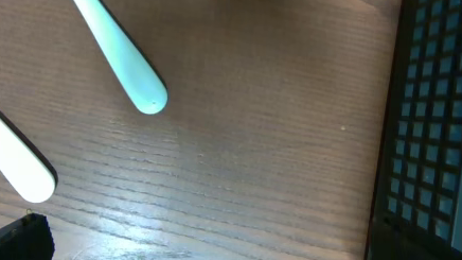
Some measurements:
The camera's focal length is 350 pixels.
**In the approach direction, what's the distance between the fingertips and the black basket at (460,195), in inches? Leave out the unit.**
2

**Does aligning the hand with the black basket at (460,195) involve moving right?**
yes

